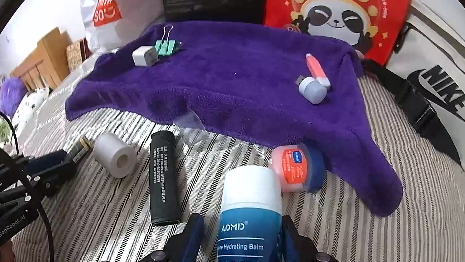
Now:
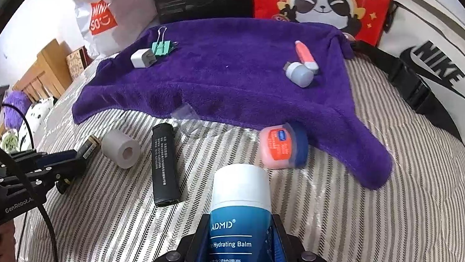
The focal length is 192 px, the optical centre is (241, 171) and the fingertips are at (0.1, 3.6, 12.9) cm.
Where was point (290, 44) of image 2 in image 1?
[300, 57]
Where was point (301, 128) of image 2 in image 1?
[316, 150]
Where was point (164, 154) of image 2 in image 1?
[164, 167]
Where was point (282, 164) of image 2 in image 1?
[296, 187]
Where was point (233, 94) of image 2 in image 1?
[241, 105]
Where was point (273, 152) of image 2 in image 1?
[287, 175]
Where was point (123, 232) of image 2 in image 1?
[115, 250]
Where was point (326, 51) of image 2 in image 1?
[337, 67]
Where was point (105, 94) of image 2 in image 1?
[101, 91]
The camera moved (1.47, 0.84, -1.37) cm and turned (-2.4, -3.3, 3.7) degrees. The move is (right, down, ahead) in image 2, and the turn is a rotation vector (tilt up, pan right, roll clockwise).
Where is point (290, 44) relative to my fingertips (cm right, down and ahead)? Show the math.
In image 1: (300, 57)
Lens distortion: noticeable, but triangulation still works here
Corrected for the turn = (300, 57) rotated by (2.4, 3.3, -3.7) degrees = (306, 39)
Parallax in x = 306 − 290 = 16 px
Pixels from centre = 306 − 241 = 65 px
Depth = (focal length × move right − pixels from centre × move ahead) ÷ parallax = (192 × 1.47 − 65 × (-1.37)) ÷ 16 = (282.24 − (-89.05)) ÷ 16 = 371.29 ÷ 16 = 23.2 cm
Right of the camera ≈ 7.3 cm
Down from the camera ≈ -18.6 cm
Offset = (right, down, depth) − fingertips = (7.3, -18.6, 23.2) − (0.1, 3.6, 12.9) = (7.2, -22.2, 10.3) cm
Would the fingertips close on that exact spot? no
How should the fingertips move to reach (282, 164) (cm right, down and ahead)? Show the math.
In image 1: (296, 187)
Lens distortion: small
Corrected for the turn = (296, 187) rotated by (2.4, 3.3, -3.7) degrees = (309, 175)
Parallax in x = 309 − 282 = 27 px
Pixels from centre = 309 − 241 = 68 px
Depth = (focal length × move right − pixels from centre × move ahead) ÷ parallax = (192 × 1.47 − 68 × (-1.37)) ÷ 27 = (282.24 − (-93.16)) ÷ 27 = 375.4 ÷ 27 = 13.9 cm
Right of the camera = (x − centre x) × depth ÷ focal length = (282 − 241) × 13.9 ÷ 192 = 3.0 cm
Down from the camera = (y − centre y) × depth ÷ focal length = (164 − 171) × 13.9 ÷ 192 = -0.5 cm
Offset = (right, down, depth) − fingertips = (3.0, -0.5, 13.9) − (0.1, 3.6, 12.9) = (2.9, -4.1, 1.0) cm
Would the fingertips close on that exact spot? no
